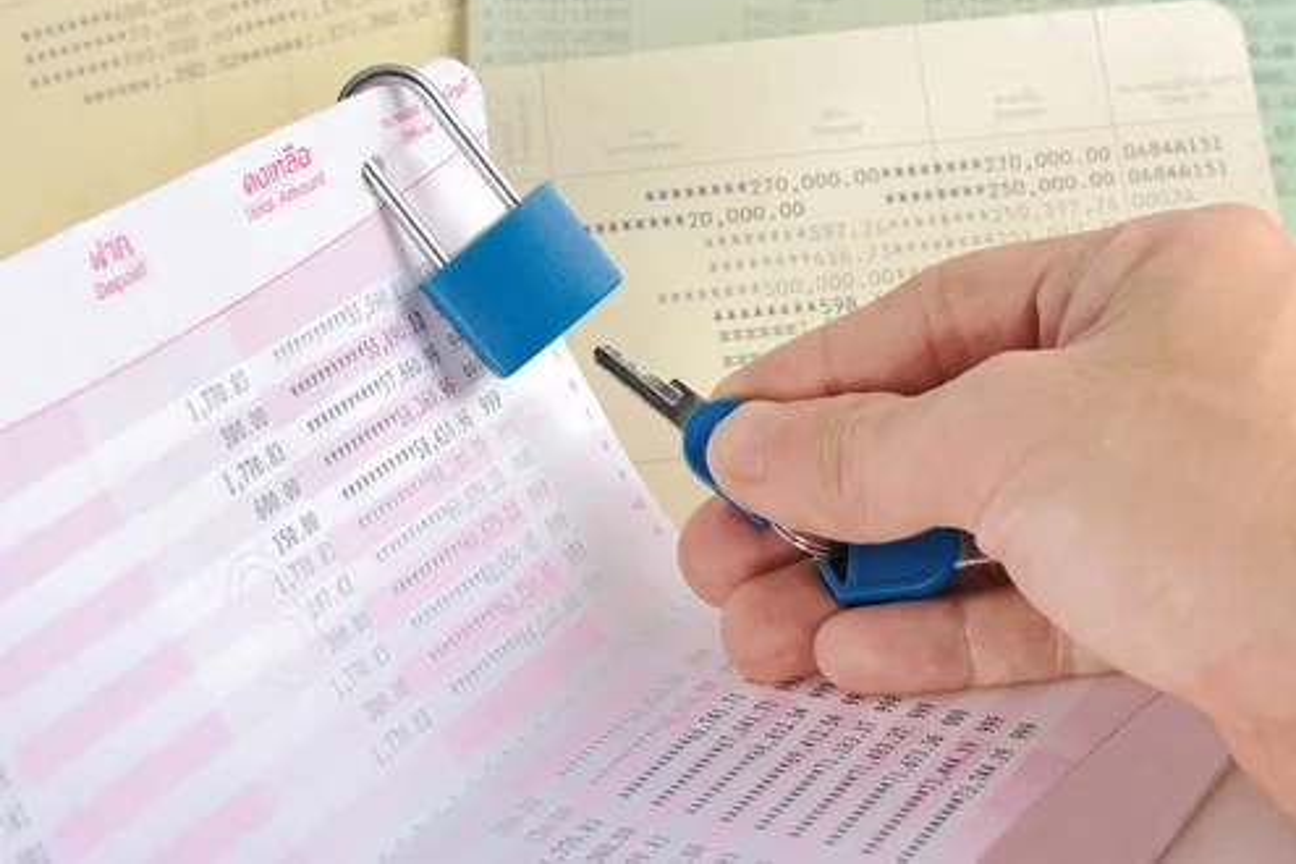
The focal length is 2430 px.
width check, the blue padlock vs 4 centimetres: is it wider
No
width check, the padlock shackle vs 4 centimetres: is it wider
No
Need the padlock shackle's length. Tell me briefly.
The true length of the padlock shackle, not its pixel size, is 3.1 centimetres.
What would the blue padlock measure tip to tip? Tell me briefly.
Tip to tip, the blue padlock measures about 5.0 centimetres.
